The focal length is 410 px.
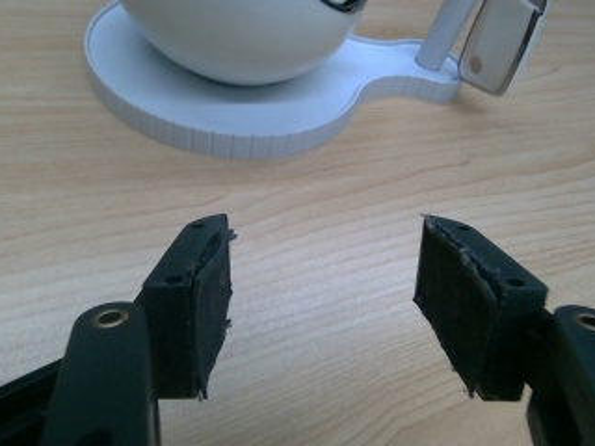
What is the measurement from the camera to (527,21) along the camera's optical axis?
239 millimetres

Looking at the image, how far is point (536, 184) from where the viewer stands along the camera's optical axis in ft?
0.838

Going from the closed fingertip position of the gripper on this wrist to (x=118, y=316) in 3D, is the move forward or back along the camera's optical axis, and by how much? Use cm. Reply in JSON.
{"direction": "back", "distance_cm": 4.6}

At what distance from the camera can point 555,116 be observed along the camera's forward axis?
0.317 meters

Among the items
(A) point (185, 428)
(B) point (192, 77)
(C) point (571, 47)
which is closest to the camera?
(A) point (185, 428)

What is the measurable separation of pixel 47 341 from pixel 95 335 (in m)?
0.096

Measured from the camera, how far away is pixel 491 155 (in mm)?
265

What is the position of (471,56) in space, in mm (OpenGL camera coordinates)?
(115, 110, -269)

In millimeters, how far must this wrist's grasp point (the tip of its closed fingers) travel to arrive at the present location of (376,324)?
72

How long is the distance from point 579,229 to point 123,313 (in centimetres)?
25.7

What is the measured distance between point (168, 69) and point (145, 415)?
0.705 ft

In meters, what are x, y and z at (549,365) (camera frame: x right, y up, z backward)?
(0.041, -0.023, -0.067)

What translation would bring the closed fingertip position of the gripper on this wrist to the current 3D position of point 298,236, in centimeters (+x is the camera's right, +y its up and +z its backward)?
(-0.6, 0.1, -7.6)

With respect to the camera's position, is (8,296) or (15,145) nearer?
(8,296)

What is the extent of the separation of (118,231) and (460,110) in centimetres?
24.4

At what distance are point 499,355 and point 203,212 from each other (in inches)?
5.54

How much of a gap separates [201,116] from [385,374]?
0.490 feet

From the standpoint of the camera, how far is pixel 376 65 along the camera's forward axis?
0.278m

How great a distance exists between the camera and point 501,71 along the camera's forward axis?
0.261m

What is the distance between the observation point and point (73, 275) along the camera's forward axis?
153mm

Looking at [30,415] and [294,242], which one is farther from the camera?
[294,242]

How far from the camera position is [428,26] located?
1.216ft

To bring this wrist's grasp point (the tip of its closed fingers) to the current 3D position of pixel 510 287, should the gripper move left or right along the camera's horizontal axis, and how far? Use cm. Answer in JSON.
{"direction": "right", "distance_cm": 3.1}

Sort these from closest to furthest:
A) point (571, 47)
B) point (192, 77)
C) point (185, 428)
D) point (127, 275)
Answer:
point (185, 428)
point (127, 275)
point (192, 77)
point (571, 47)

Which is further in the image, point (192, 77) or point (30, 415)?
point (192, 77)

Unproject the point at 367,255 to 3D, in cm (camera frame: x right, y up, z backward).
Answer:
(3.3, -1.5, -19.2)

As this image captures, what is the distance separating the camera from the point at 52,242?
16.0 centimetres
